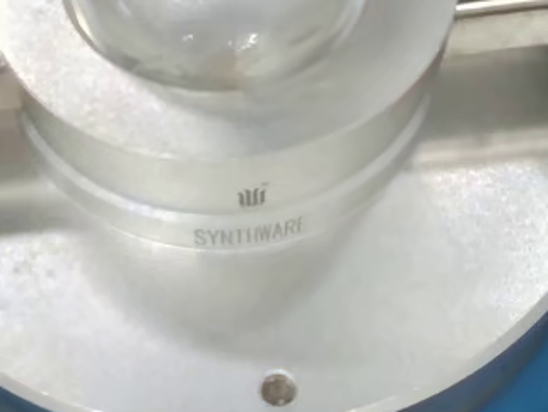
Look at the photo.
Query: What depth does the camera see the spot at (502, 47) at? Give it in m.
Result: 0.188 m.
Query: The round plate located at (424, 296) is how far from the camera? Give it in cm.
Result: 17.6 cm.
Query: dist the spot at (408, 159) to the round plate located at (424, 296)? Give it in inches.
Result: 1.0 in.
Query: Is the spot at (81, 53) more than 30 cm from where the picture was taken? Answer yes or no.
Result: No.
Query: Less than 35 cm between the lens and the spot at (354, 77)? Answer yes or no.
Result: Yes.
